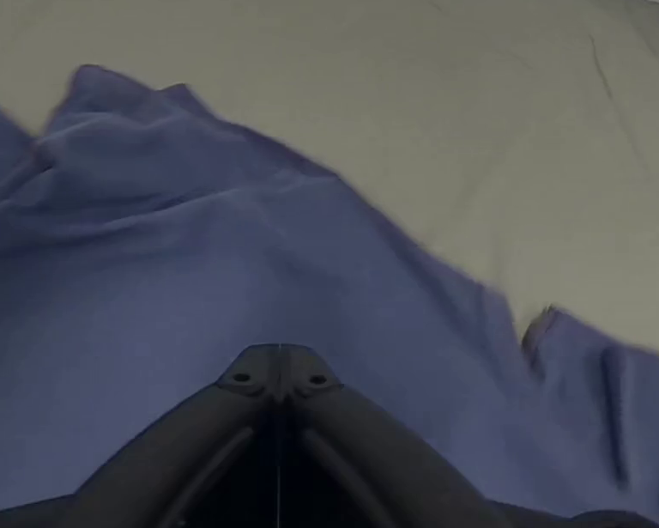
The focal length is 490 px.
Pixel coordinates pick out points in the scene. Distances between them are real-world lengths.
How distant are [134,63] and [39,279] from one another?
0.244 metres

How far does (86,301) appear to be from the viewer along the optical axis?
0.797 ft

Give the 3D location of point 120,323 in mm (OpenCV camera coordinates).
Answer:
(-107, 35, 240)

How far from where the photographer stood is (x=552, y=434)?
0.235 metres

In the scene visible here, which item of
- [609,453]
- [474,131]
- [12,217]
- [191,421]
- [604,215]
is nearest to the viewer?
[191,421]

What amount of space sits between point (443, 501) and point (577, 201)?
33.9cm

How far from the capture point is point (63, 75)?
365 mm

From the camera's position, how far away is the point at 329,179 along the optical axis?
0.326m

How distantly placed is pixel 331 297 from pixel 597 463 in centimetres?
17.2

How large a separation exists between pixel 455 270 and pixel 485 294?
2.3 centimetres

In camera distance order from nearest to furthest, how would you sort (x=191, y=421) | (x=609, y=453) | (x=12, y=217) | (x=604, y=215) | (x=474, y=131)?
(x=191, y=421), (x=609, y=453), (x=12, y=217), (x=604, y=215), (x=474, y=131)

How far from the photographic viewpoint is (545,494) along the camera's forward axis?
215 millimetres

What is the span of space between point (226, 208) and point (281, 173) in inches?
2.08

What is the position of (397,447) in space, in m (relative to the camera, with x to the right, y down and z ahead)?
(0.011, 0.031, 0.079)

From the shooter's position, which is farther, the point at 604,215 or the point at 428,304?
the point at 604,215

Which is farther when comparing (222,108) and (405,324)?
(222,108)

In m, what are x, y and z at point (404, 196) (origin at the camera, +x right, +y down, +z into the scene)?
(0.051, -0.045, 0.328)

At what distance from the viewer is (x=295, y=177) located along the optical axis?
324mm

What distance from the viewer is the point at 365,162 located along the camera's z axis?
13.58 inches

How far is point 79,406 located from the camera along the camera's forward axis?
21.1 centimetres

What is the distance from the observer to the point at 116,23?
0.437 metres

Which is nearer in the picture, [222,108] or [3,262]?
[3,262]
